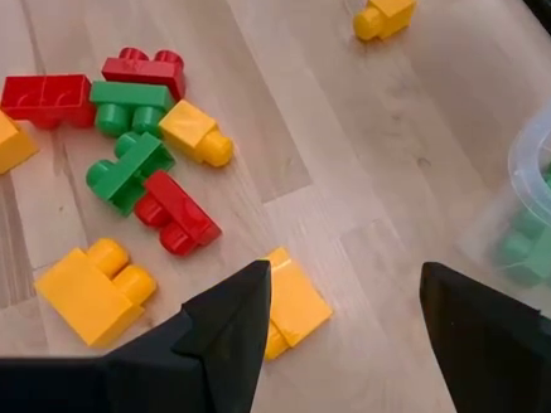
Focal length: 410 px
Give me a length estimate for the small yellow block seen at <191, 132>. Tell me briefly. close to 6.3 cm
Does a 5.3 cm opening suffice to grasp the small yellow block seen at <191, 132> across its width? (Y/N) Y
